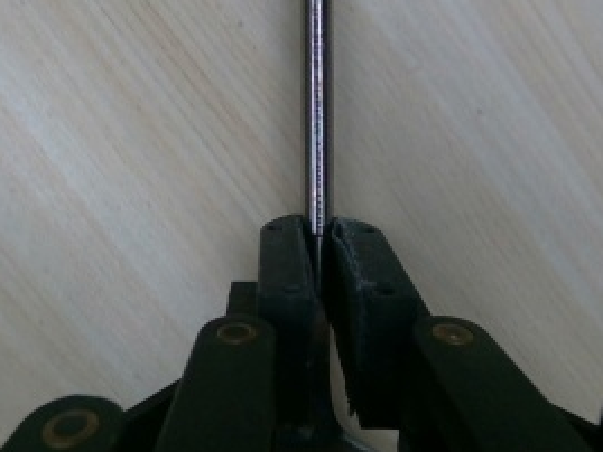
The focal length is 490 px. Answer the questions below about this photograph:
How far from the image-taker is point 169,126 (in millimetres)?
115

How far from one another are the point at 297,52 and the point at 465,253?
0.06 metres

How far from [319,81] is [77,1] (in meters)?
0.06

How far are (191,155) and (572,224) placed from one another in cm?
9.5

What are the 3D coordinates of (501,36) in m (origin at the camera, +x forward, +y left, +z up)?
(0.119, -0.048, 0.045)

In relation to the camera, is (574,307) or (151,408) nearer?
(151,408)

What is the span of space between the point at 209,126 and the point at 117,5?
1.39 inches

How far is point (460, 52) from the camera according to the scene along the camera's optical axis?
119 millimetres

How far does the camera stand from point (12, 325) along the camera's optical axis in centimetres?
11.5

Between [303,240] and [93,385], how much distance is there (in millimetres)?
69

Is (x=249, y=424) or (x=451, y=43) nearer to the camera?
(x=249, y=424)

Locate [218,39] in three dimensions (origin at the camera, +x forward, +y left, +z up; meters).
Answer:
(0.114, 0.020, 0.044)

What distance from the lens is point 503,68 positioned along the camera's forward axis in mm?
119

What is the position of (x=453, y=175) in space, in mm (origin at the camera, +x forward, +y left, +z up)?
(120, -37, 12)

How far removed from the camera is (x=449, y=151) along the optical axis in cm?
12.0

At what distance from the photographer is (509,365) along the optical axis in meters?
0.07

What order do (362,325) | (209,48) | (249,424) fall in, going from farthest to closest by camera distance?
(209,48), (362,325), (249,424)

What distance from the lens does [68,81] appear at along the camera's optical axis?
11.2 cm

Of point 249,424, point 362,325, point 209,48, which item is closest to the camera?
point 249,424

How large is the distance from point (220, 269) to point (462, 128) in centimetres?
6.8

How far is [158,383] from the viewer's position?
0.12m

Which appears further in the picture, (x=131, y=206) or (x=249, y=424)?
(x=131, y=206)

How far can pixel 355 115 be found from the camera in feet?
0.39
